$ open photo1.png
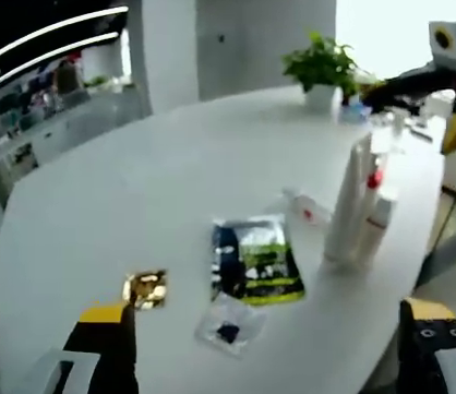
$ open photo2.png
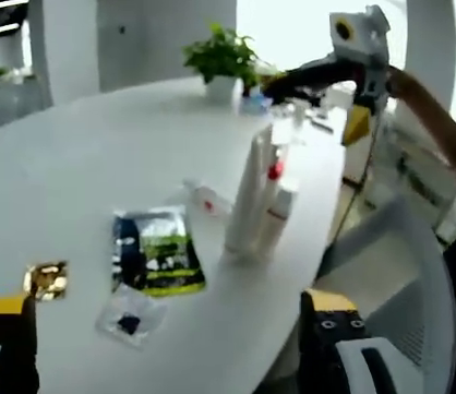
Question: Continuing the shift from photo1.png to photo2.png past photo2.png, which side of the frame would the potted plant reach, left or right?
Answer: left

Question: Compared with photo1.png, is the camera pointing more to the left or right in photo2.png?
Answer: right

